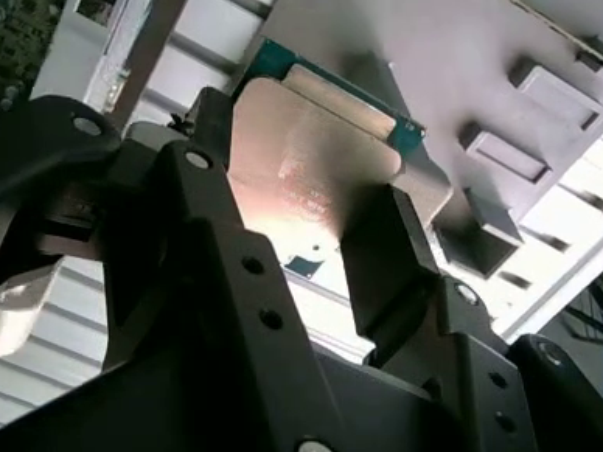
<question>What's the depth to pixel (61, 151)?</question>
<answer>9.4 centimetres</answer>
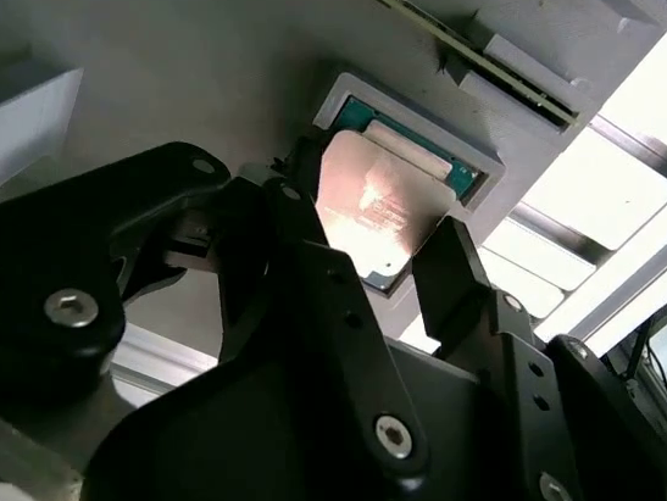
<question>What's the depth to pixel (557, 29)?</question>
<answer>13.0 centimetres</answer>
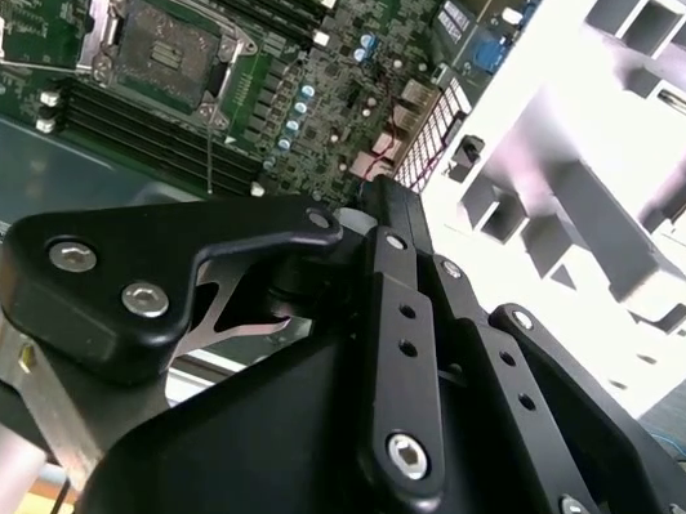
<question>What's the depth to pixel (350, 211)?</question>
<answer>13.8 centimetres</answer>
